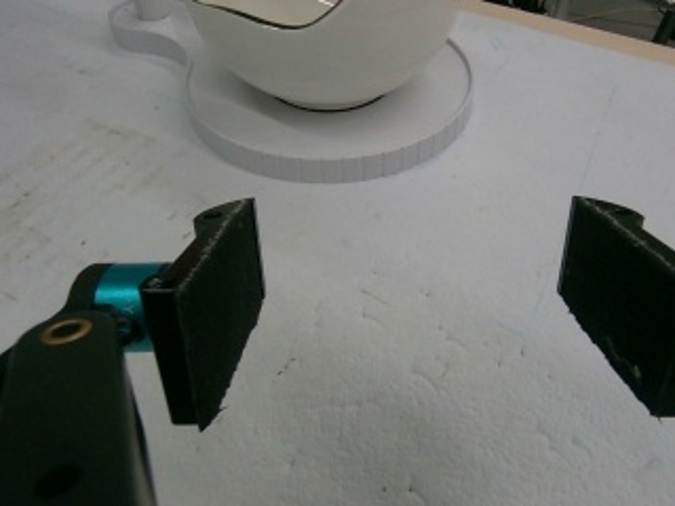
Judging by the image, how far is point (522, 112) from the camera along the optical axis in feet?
0.843

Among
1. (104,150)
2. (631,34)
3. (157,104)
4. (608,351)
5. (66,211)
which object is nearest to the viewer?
(608,351)

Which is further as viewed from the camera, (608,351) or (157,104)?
(157,104)

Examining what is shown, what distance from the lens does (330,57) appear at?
0.197m

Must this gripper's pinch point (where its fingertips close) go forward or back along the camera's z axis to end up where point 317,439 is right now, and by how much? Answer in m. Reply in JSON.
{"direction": "forward", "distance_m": 0.037}

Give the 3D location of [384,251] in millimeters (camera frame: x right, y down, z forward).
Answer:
(21, 0, 196)

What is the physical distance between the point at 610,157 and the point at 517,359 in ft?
0.449

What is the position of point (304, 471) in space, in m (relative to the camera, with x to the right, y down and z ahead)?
(-0.010, 0.067, 0.142)

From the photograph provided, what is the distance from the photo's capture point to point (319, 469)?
142mm

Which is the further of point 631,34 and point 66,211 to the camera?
point 631,34

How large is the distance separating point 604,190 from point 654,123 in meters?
0.075

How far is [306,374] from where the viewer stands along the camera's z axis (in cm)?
16.3

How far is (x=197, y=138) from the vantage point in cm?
25.2

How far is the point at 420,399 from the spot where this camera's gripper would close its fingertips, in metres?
0.062

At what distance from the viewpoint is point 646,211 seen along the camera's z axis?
0.669 ft

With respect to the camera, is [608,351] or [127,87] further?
[127,87]

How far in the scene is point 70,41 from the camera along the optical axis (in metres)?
0.327

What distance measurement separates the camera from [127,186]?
0.230 meters

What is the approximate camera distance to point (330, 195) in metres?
0.220

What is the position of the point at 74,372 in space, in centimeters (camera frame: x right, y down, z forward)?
(-3.4, 1.6, 6.3)

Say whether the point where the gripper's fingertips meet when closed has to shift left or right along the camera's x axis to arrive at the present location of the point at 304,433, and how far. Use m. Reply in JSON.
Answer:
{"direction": "left", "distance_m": 0.028}

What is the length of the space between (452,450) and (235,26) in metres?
0.183

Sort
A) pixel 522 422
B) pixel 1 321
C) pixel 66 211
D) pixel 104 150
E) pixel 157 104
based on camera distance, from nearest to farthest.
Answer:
1. pixel 522 422
2. pixel 1 321
3. pixel 66 211
4. pixel 104 150
5. pixel 157 104

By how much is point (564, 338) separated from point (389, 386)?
0.226 feet

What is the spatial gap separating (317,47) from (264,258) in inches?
3.57

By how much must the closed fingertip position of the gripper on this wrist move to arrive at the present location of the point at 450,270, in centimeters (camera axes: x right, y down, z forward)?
(2.9, 0.1, 7.6)

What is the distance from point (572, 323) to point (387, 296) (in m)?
0.072
